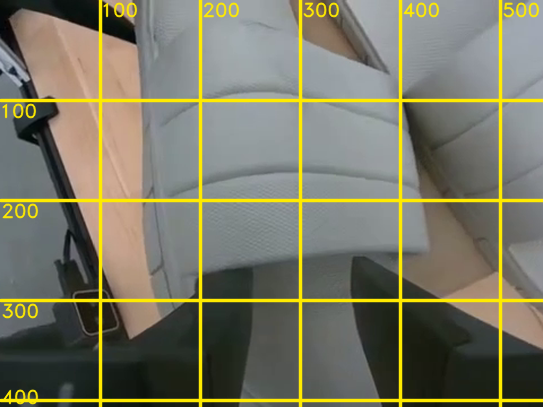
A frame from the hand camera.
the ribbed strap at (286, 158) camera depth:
10.4 centimeters
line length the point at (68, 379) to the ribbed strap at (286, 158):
7.9 centimeters
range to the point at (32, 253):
143.9 centimeters
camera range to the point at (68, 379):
3.4 centimeters
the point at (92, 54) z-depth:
44.1 centimeters
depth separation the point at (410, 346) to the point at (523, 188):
5.2 centimeters
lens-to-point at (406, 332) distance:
7.2 centimeters
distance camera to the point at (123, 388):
3.5 centimeters
